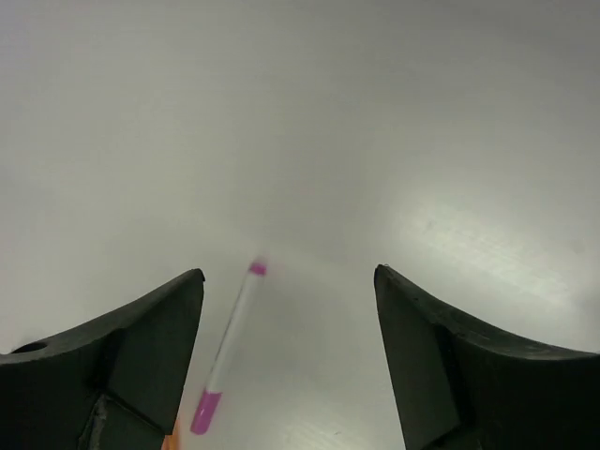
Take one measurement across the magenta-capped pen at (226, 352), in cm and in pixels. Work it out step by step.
Physical size ≈ 12.9 cm
Edge pixels: (197, 433), (261, 258)
Size in the image = sqrt((261 - 197)^2 + (433 - 258)^2) = 186 px
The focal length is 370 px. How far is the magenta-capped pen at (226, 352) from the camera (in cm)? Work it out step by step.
Distance from the camera = focal length * physical size / size in the image = 370 * 12.9 / 186 = 25.7 cm
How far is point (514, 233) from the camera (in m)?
0.247
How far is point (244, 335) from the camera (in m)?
0.262
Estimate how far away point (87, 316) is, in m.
0.279
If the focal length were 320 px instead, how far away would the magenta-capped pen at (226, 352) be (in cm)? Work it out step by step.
Distance from the camera = focal length * physical size / size in the image = 320 * 12.9 / 186 = 22.2 cm
